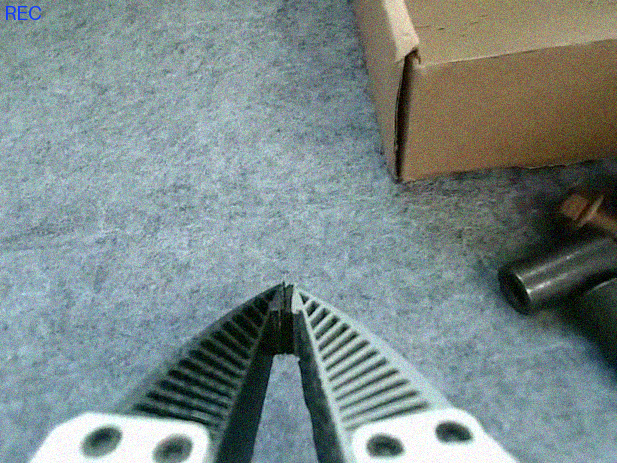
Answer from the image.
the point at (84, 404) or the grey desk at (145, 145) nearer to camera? point at (84, 404)
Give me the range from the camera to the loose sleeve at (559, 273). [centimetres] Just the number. 13.7
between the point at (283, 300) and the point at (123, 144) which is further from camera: point at (123, 144)
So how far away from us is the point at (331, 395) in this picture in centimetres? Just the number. 8.5
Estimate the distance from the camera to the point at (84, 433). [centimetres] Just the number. 7.0
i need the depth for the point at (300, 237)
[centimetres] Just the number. 17.0
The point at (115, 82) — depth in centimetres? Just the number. 22.5
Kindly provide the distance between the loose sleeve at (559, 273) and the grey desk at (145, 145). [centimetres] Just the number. 17.7
